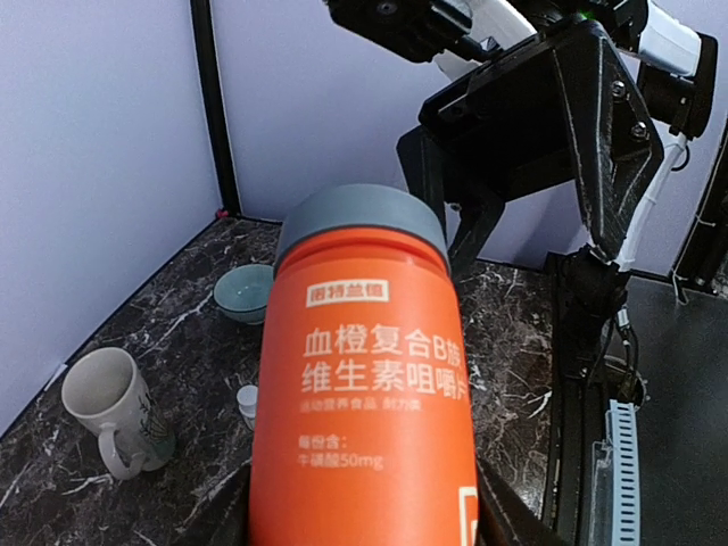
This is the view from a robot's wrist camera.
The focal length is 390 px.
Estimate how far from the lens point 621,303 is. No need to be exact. 44 centimeters
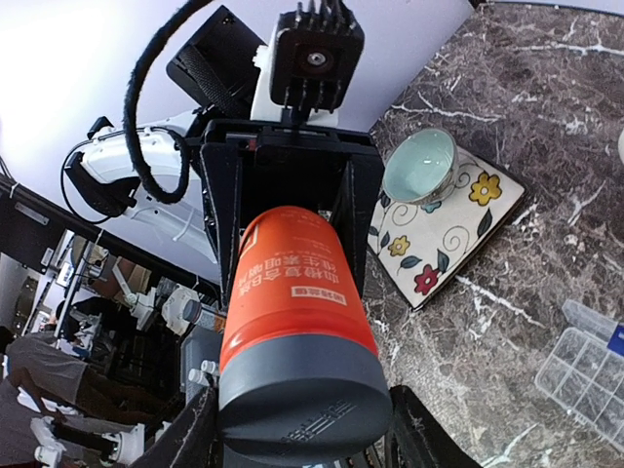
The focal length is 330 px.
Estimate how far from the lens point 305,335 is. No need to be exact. 8 centimeters
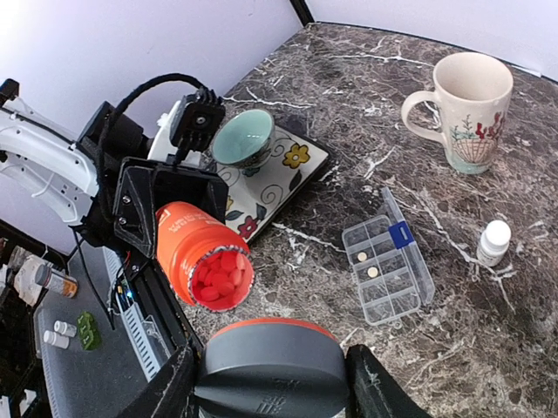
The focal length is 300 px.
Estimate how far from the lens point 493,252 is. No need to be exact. 25 centimeters
